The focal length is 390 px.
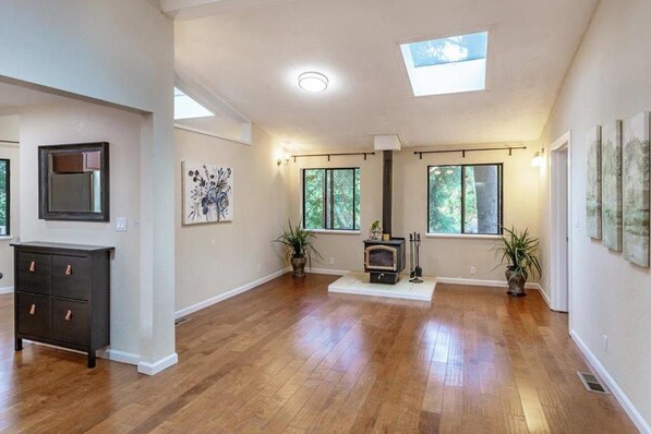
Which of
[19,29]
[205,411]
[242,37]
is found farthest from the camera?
[242,37]

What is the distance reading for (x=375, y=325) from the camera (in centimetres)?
432

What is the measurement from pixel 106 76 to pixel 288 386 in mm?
2541

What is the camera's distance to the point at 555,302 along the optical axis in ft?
16.0

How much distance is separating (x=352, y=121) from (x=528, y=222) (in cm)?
321

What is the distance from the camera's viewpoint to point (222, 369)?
317cm

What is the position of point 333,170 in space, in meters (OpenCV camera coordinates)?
(0.14, -0.88, 7.34)

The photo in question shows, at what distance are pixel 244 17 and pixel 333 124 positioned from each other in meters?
2.55

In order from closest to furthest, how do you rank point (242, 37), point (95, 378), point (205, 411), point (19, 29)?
1. point (19, 29)
2. point (205, 411)
3. point (95, 378)
4. point (242, 37)

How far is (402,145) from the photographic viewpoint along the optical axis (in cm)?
668

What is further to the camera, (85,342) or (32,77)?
(85,342)

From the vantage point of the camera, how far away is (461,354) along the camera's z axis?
11.5 feet

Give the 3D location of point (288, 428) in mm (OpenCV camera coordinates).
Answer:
(-224, 1273, 2348)

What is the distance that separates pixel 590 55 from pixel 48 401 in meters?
5.01

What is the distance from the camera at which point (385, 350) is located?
11.7ft

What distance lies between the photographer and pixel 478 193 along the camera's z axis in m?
6.48

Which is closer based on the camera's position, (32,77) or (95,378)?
(32,77)

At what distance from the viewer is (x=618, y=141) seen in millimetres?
2679

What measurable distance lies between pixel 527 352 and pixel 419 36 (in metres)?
3.09

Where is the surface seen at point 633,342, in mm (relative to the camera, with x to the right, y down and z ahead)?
(1945, 797, 2488)

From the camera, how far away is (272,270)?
22.4 ft

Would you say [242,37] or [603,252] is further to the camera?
[242,37]

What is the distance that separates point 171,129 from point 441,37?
2.66 metres
